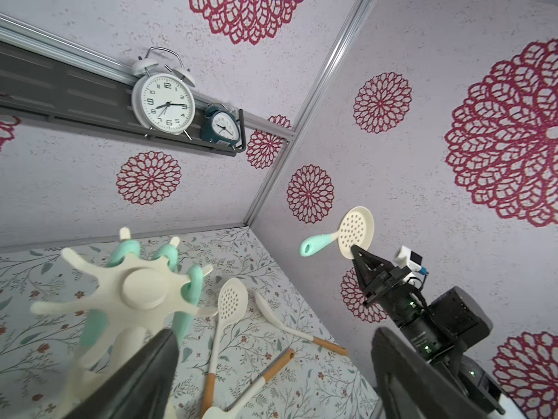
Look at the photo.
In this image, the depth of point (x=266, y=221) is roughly 102.5 centimeters.
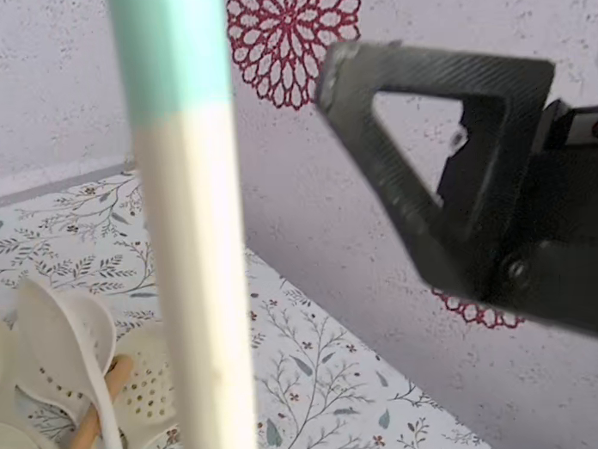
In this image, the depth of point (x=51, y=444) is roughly 48.2 centimeters.
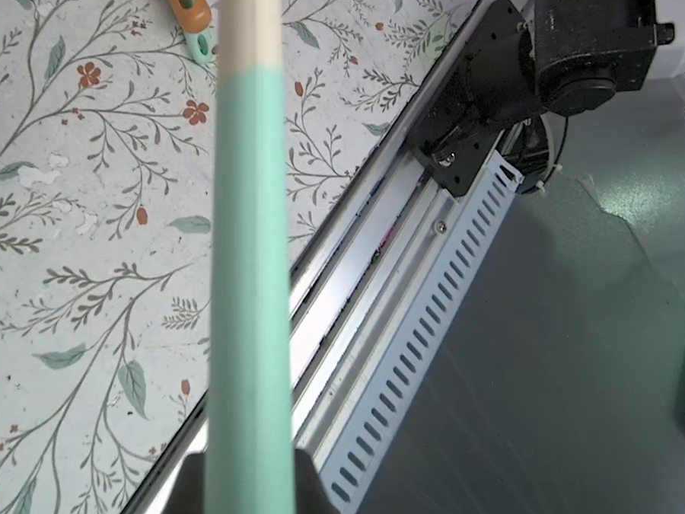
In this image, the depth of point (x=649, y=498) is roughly 58.0 centimeters.
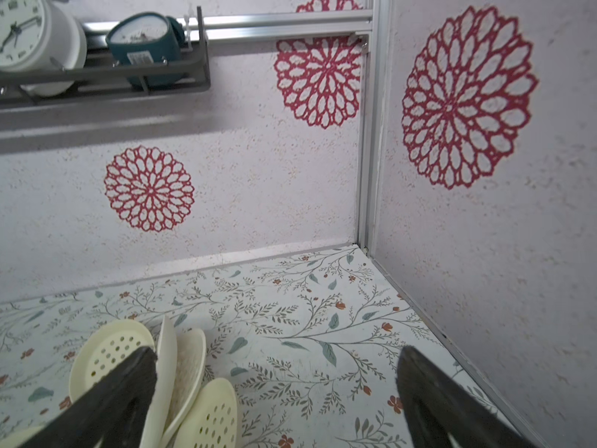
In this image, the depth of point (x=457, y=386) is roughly 7.8 centimeters.
